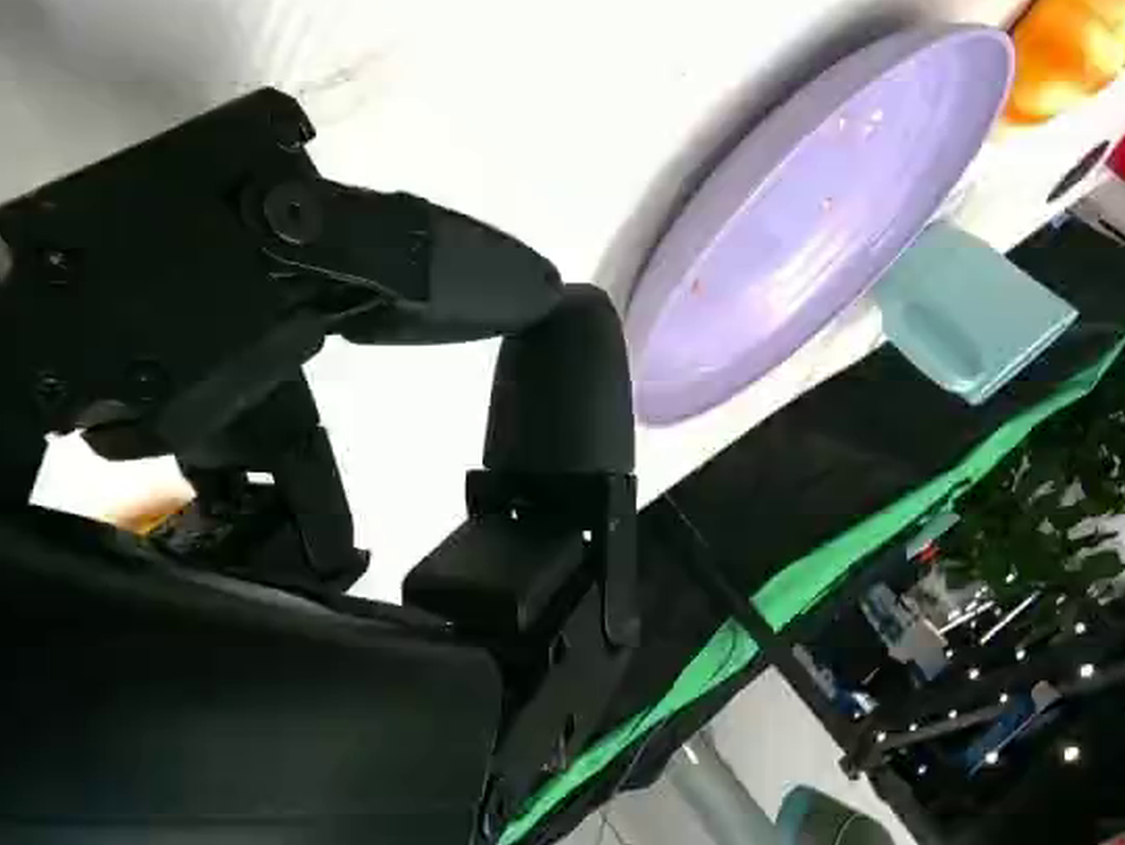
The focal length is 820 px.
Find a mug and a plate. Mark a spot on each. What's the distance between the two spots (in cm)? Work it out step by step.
Mug: pixel (974, 313), depth: about 47.6 cm
Plate: pixel (828, 221), depth: about 36.5 cm
Difference across the image: about 13.1 cm
Depth difference = 47.6 - 36.5 = 11.1 cm
Total distance = sqrt(difference across the image^2 + depth difference^2) = sqrt(13.1^2 + 11.1^2) = 17.2 cm
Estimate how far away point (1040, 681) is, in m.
4.808
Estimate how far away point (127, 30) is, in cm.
13.1
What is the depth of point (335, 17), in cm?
15.0
